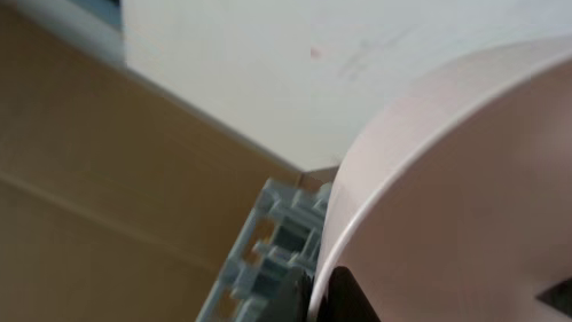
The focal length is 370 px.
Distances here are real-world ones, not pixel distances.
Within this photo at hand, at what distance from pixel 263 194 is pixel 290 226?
54 millimetres

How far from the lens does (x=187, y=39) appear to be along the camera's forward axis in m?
0.426

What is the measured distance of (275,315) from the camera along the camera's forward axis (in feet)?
0.221

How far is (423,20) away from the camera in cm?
23.4

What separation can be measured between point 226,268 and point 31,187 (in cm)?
30.2

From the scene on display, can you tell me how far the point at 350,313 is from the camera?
0.067 m

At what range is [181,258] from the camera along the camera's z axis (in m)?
0.599

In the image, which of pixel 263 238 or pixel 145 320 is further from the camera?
pixel 145 320

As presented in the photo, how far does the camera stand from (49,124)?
0.547 m

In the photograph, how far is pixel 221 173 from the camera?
0.635 metres

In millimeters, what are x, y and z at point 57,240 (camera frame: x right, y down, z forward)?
(-316, 110, 539)

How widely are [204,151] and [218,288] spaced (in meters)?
0.249

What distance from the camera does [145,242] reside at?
581 millimetres

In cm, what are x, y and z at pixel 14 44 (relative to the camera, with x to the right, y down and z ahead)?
(-37.7, -16.3, 54.1)

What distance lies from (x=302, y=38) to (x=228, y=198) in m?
0.375

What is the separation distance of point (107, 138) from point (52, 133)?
69 millimetres

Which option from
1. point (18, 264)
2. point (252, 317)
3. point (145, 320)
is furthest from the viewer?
point (145, 320)

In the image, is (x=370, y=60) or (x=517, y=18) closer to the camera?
(x=517, y=18)

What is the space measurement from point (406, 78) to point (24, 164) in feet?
1.696

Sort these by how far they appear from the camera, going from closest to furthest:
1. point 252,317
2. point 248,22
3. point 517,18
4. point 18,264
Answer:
point 517,18
point 248,22
point 252,317
point 18,264

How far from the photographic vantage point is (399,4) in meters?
0.233

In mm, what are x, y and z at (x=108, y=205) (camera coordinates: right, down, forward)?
(-260, 66, 566)
